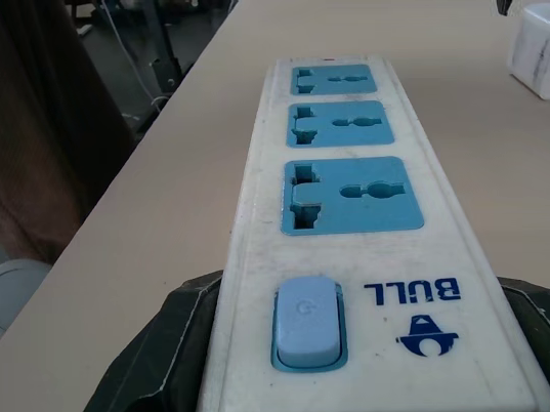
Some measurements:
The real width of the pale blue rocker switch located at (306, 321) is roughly 1.1 cm.
